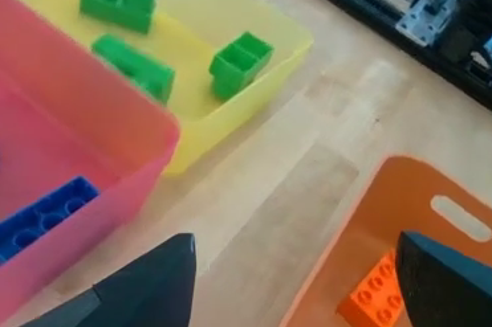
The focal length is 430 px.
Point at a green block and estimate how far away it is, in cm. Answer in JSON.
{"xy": [147, 72], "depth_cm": 32.0}
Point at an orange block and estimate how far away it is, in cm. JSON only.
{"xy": [371, 307], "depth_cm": 27.3}
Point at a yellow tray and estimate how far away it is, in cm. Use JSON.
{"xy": [208, 9], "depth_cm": 41.1}
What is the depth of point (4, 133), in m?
0.28
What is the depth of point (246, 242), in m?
0.30
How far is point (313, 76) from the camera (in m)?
0.47
